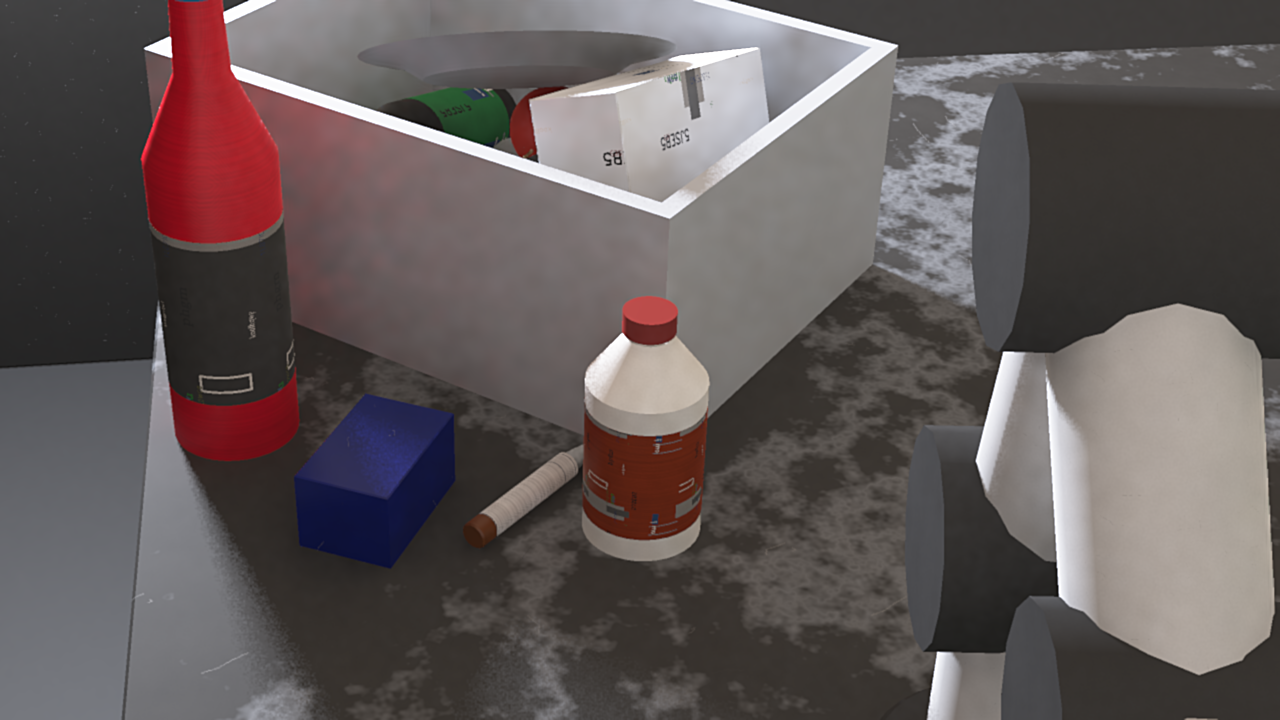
Tell me the distance from the viewpoint to the bottle @ (644, 438). I need it in inches. Reply in plain English. -> Along the camera's viewing axis, the bottle @ (644, 438) is 40 inches out.
Which of the two, the box @ (375, 480) or the plate @ (517, 57), is further from the camera? Reply in plain English. -> Between the box @ (375, 480) and the plate @ (517, 57), the more distant from the lens is the plate.
Depth reading at the marker @ (523, 498), in inches? Reply in plain English. -> The marker @ (523, 498) has a depth from the camera of 43 inches.
Estimate depth: point (280, 131). I need it in inches. Reply in plain English. -> The distance from the camera to point (280, 131) is 47 inches.
Give the depth of point (402, 109) relative to the camera. I need it in inches. Reply in plain English. -> Point (402, 109) appears at a camera distance of 54 inches.
Give the 3D distance separating the box @ (375, 480) and the bottle @ (644, 438). I need it in inches. Reply in plain English. -> The distance separating the box @ (375, 480) and the bottle @ (644, 438) is roughly 6 inches.
